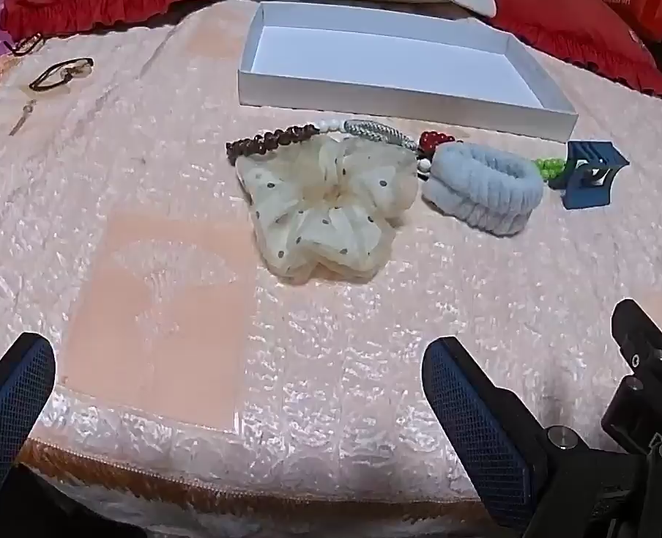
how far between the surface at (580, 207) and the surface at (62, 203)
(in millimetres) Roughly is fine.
about 412mm
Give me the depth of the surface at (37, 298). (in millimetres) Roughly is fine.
about 224mm
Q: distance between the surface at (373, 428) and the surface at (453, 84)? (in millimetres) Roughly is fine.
about 379mm
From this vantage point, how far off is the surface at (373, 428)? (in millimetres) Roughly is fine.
about 213mm
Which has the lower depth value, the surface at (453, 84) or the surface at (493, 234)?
the surface at (493, 234)
